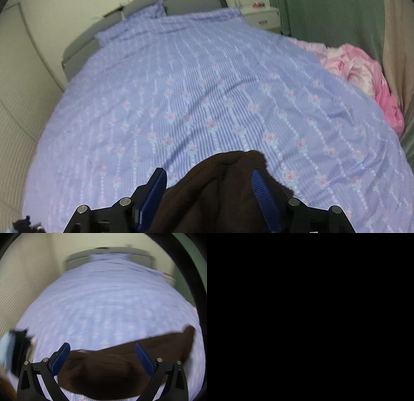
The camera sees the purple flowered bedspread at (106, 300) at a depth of 438 mm.
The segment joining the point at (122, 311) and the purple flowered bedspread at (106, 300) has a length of 120 mm.
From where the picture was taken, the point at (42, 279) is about 1131 mm away.
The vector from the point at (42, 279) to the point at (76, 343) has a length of 1717 mm.
